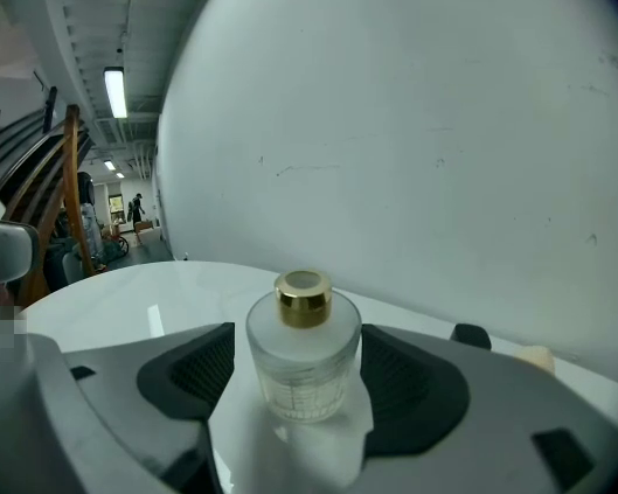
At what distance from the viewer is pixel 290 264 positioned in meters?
0.359

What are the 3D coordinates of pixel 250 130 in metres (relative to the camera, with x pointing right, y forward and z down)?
(-0.132, 0.344, -0.270)

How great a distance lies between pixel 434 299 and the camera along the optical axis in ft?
0.626

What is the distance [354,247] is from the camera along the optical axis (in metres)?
0.251

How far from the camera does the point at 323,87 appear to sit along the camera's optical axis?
0.675 ft

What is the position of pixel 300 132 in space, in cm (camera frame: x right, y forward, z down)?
(-1.1, 25.8, -18.9)

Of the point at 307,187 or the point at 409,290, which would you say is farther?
the point at 307,187

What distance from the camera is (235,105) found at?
0.363 metres

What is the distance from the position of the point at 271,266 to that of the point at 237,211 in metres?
0.194

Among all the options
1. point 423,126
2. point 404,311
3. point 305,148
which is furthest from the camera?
point 305,148

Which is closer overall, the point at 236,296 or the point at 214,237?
the point at 236,296

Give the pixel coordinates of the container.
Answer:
[303,356]

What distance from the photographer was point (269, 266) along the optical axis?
16.43 inches

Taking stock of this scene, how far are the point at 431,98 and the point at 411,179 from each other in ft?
0.304

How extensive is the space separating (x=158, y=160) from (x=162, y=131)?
84.3 centimetres

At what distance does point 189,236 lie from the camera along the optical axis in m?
1.046

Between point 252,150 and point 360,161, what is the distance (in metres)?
0.266

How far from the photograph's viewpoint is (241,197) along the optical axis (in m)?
0.436
